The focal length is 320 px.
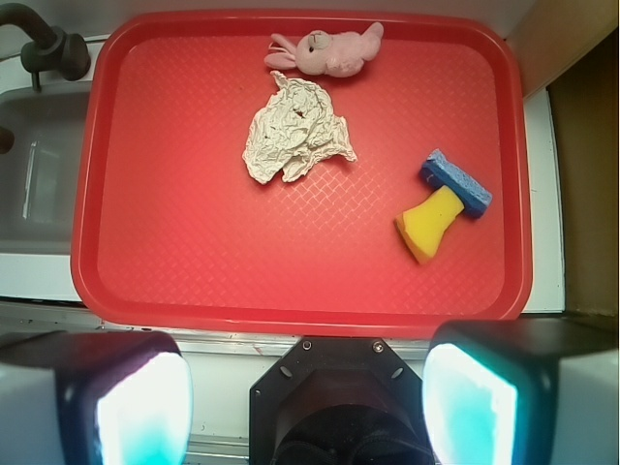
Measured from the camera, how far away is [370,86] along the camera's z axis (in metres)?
0.298

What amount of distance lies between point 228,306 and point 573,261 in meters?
0.313

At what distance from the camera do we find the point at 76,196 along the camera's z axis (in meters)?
0.296

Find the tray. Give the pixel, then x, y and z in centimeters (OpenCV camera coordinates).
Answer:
[194,263], at (-9.0, 2.3, 28.5)

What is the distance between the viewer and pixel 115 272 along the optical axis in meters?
0.285

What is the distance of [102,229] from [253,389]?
199 mm

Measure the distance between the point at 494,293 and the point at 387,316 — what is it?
9.8 cm

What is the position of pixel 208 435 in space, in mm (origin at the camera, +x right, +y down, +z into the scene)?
(-75, 174, 271)

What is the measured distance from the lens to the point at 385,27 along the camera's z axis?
0.296 metres

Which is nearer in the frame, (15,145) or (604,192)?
(604,192)

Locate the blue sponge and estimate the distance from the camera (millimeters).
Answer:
(456, 183), 259 millimeters

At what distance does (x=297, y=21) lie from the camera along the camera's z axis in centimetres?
29.6

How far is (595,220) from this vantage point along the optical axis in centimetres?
24.6

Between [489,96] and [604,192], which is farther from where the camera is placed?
[489,96]

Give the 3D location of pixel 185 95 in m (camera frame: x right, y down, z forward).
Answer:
(-0.105, -0.137, 0.303)

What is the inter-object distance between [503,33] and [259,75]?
0.810 ft

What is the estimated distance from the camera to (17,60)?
313 millimetres

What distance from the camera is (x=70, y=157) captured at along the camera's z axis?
0.984ft

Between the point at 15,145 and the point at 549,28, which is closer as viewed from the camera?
the point at 549,28

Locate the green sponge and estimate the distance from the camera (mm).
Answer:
(430, 224), 257 mm
